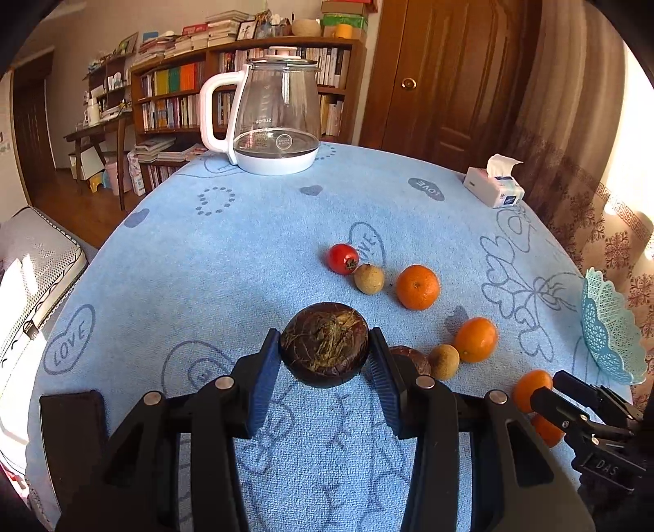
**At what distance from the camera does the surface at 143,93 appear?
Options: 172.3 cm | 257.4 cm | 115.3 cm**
115.3 cm

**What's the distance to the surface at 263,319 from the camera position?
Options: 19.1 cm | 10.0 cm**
19.1 cm

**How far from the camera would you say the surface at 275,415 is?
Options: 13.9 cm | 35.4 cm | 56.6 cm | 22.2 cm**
13.9 cm

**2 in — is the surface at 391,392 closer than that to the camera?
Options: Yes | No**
No

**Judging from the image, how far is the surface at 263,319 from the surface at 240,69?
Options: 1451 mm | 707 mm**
1451 mm

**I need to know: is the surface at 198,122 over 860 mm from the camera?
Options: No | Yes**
Yes

